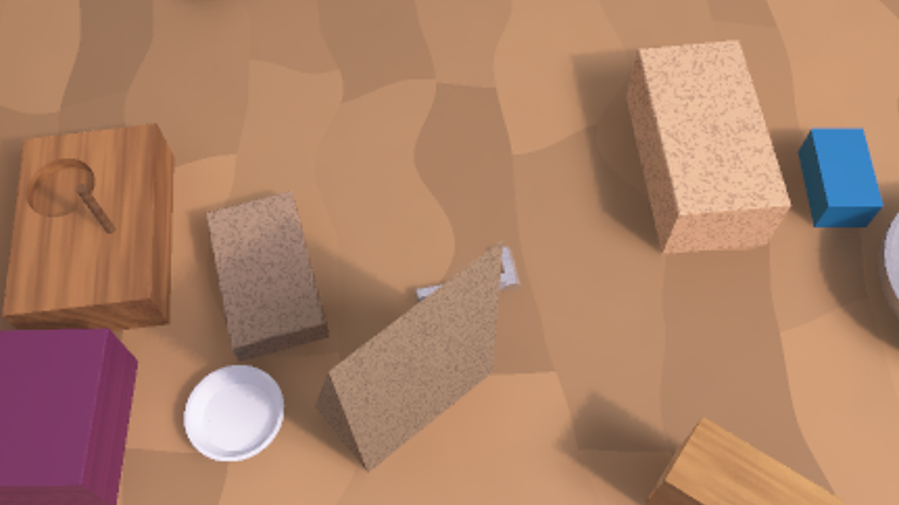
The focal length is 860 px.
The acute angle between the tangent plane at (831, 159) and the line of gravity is 89°.
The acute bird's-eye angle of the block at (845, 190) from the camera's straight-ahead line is 2°.
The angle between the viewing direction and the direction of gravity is 29°.
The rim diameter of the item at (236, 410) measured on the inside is 1.8 inches.
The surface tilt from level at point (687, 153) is 0°.
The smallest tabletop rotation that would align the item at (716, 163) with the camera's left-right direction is 85°.
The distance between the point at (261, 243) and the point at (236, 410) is 3.6 inches.
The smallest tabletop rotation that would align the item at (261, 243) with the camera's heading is 15°.
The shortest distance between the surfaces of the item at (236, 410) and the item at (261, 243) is 0.2 inches.
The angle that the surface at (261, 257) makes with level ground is 0°.
